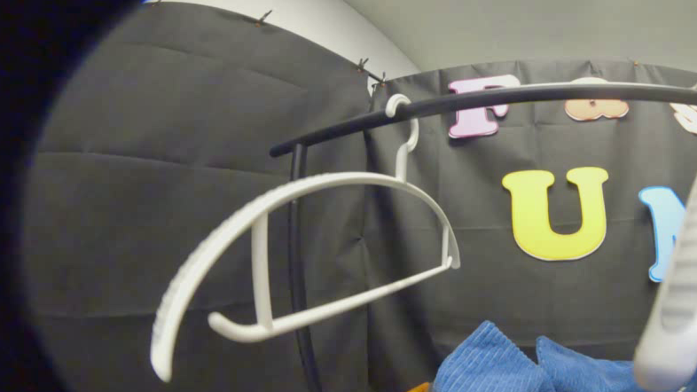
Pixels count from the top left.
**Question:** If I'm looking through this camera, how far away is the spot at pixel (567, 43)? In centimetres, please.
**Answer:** Around 169.1 centimetres

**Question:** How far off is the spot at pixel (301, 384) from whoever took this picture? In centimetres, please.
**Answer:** Around 66.9 centimetres

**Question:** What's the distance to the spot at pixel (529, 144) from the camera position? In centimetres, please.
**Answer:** Around 77.6 centimetres

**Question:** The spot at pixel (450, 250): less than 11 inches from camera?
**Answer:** No

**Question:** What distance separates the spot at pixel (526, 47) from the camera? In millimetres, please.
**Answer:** Around 1992 millimetres

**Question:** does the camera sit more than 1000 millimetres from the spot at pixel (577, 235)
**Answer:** No

